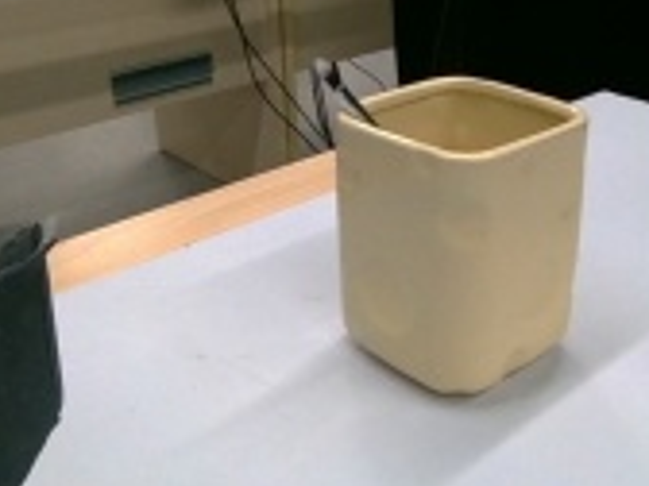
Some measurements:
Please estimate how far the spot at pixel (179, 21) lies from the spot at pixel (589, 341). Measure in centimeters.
135.7 cm
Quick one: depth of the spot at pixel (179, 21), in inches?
62.6 in
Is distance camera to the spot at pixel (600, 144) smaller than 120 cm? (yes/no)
Yes
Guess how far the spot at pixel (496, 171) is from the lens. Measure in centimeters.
29.3 cm
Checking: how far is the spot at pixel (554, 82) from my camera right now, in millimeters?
1474 mm
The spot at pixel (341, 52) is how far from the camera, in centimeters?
186.7 cm
